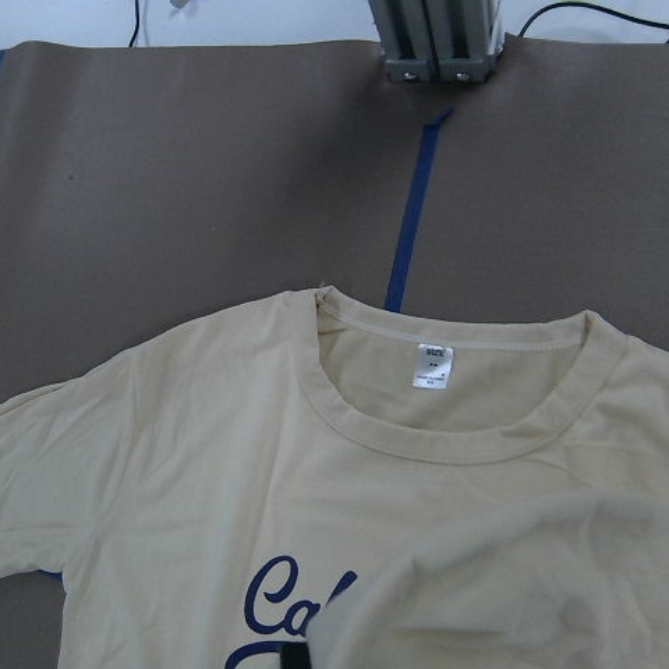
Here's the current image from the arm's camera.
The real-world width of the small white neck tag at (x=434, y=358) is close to 2.1 centimetres.
